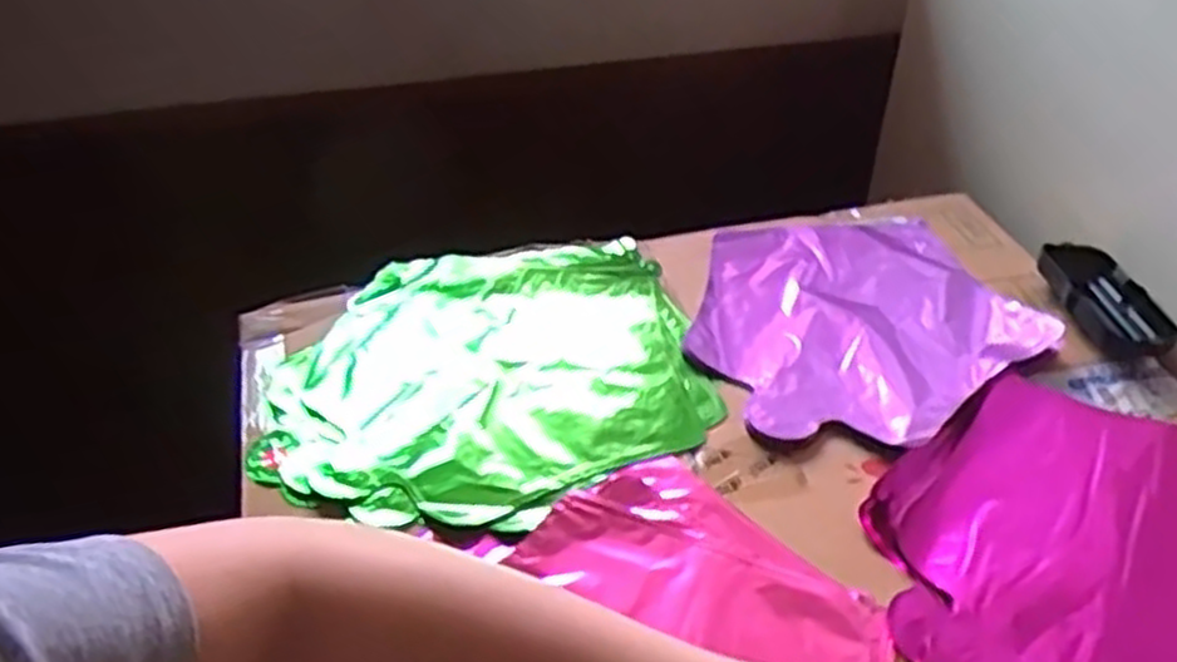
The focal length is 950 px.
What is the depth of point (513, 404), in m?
0.60
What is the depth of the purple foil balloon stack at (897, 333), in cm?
64.7
